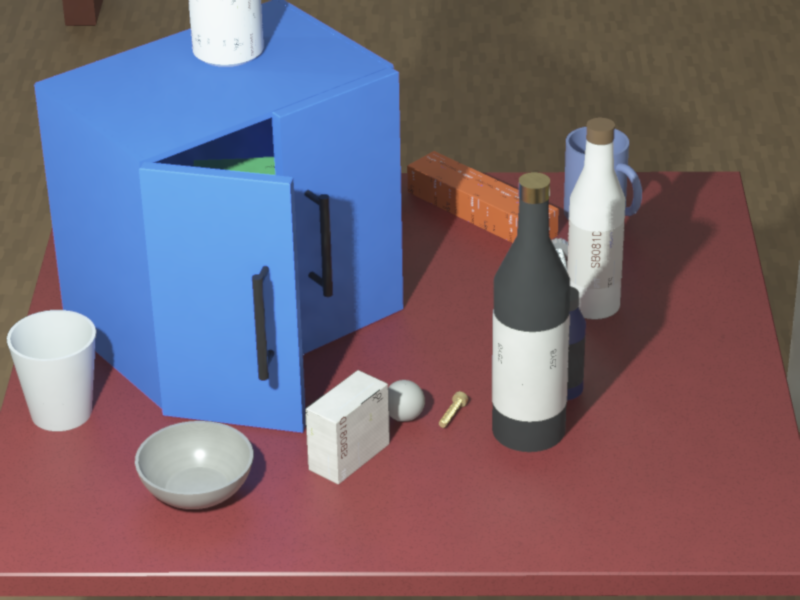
<question>Can you tell how far the point at (459,208) is from the camera, in m? Number only.</question>
<answer>2.55</answer>
<question>Can you tell how far the point at (157,74) is from the camera, in m? Number only.</question>
<answer>2.22</answer>
<question>Can you tell how far the bottle at pixel (597,225) is from the camera, in m? Number only.</question>
<answer>2.30</answer>
<question>Can you tell how far the point at (459,186) is from the camera, in m? Number only.</question>
<answer>2.54</answer>
<question>Can you tell how far the box at pixel (469,195) is from the camera, in m? Number only.</question>
<answer>2.52</answer>
